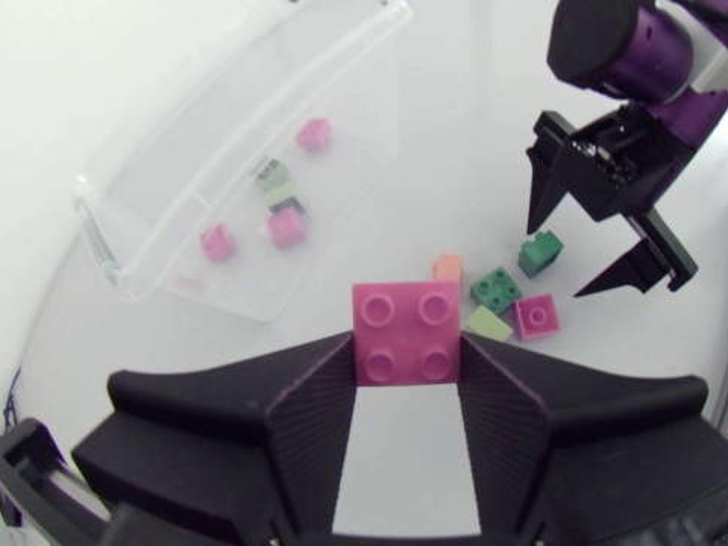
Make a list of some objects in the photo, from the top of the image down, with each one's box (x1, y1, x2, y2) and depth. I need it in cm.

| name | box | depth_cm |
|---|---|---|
| clear plastic bin | [74, 0, 411, 320] | 28.5 |
| light green toy brick | [255, 159, 290, 191] | 20.4 |
| light green toy brick | [262, 180, 303, 212] | 22.2 |
| dark green toy brick | [517, 231, 563, 278] | 26.3 |
| dark green toy brick | [470, 267, 522, 314] | 26.6 |
| light green toy brick | [464, 305, 513, 341] | 24.5 |

